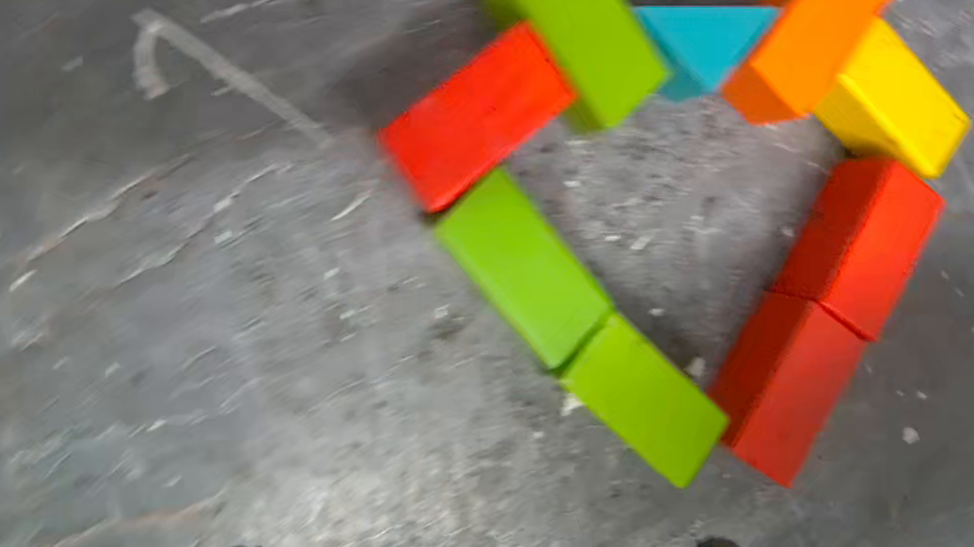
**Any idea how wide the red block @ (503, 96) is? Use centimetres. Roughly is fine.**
about 3 cm

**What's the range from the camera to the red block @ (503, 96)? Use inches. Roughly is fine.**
about 8 in

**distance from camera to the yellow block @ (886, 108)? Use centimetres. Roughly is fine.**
about 24 cm

